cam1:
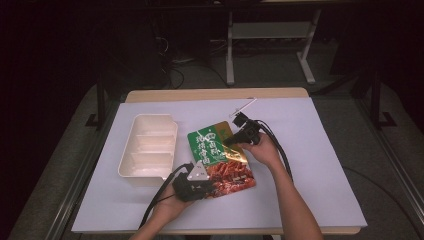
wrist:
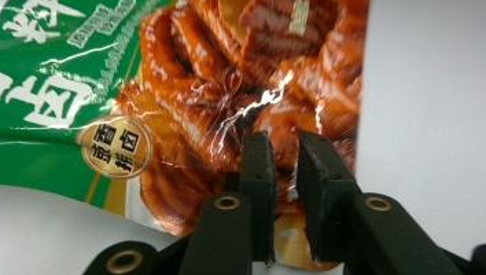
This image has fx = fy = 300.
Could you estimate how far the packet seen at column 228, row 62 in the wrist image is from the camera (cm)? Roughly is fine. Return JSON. {"value_cm": 13}
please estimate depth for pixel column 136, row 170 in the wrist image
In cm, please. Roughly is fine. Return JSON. {"value_cm": 12}
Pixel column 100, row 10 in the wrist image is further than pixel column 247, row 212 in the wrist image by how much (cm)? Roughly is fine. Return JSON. {"value_cm": 8}
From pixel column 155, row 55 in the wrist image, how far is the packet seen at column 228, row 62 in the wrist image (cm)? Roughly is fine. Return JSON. {"value_cm": 3}
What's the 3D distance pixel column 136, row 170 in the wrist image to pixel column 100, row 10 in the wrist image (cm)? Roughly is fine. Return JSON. {"value_cm": 8}
